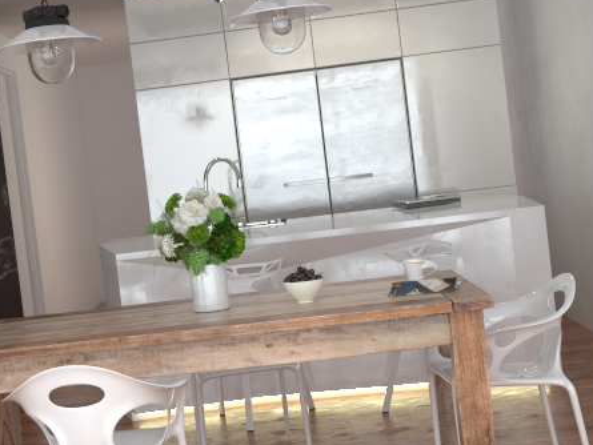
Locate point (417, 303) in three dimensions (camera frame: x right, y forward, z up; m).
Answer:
(0.38, 3.79, -0.25)

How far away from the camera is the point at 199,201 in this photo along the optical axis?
4.20 meters

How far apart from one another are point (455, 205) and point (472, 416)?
2.63 metres

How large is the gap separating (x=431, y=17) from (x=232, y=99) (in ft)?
4.56

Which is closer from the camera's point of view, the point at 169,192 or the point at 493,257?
the point at 493,257

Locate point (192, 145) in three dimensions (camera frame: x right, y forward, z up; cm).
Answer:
(-69, 779, 51)

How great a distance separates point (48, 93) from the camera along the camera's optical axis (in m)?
10.8

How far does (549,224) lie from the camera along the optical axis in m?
8.19

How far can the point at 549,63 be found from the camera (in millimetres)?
7625

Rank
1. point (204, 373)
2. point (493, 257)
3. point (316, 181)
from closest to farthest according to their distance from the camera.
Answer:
point (204, 373) < point (493, 257) < point (316, 181)

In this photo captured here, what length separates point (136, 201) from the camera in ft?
40.7

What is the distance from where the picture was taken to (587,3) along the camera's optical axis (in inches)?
259

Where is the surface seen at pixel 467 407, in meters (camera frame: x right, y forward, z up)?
(0.53, 3.79, -0.58)

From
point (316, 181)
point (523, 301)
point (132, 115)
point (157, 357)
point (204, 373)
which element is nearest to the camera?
point (157, 357)

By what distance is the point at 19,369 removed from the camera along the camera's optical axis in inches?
149

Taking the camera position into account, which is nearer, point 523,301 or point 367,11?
point 523,301

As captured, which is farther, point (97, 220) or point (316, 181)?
point (97, 220)

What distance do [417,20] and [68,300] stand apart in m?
4.51

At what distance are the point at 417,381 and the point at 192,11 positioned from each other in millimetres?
3085

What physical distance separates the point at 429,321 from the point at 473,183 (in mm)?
4131

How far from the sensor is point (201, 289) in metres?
4.15

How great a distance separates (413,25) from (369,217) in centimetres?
203

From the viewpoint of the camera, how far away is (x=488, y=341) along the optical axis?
407 cm
